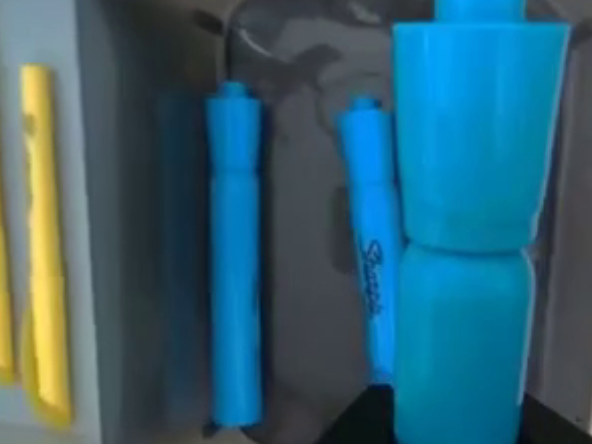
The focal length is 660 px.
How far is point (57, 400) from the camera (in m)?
0.26
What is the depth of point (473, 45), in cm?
6.8
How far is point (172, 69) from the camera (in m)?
0.22
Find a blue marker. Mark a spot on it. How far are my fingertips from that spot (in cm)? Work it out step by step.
Where the fingertips would meet: pixel (448, 421), depth ≈ 11.0 cm
Blue marker: pixel (231, 107), depth ≈ 21.7 cm
Forward = object depth − fingertip depth = 21.7 − 11.0 = 10.7 cm
Right of the fingertips ≈ -6.2 cm
Down from the fingertips ≈ -8.5 cm
Distance = √(forward² + right² + down²) = √(10.7² + (-6.2)² + (-8.5)²) = 15.0 cm
